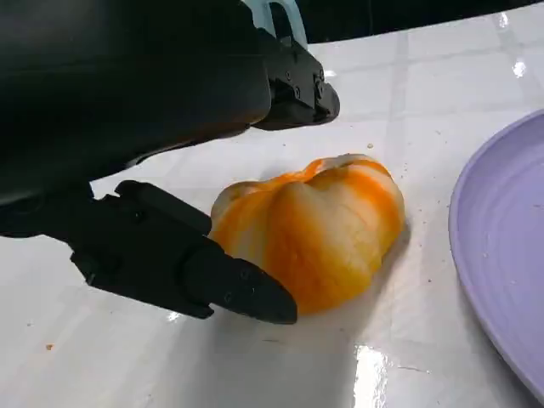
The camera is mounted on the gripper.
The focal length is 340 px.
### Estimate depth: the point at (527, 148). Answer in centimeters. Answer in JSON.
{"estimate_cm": 15.9}

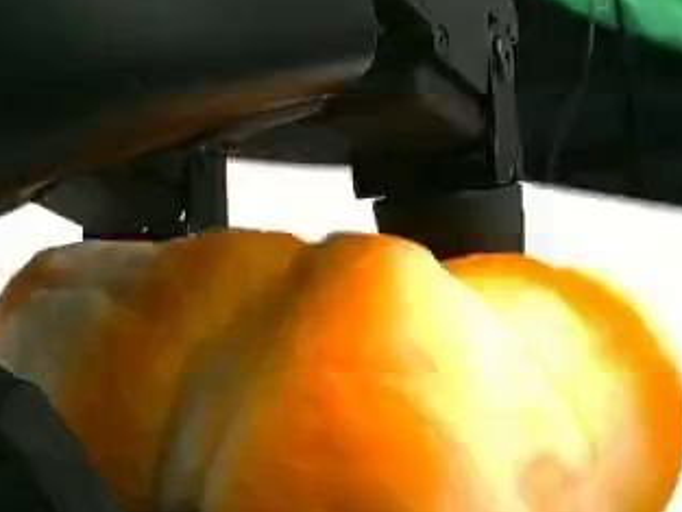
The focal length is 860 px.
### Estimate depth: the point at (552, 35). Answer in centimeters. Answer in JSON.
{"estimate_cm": 71.6}

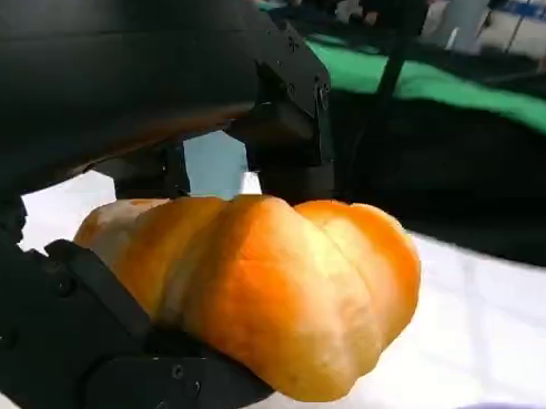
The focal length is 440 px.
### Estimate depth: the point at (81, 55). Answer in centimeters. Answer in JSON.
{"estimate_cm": 6.2}

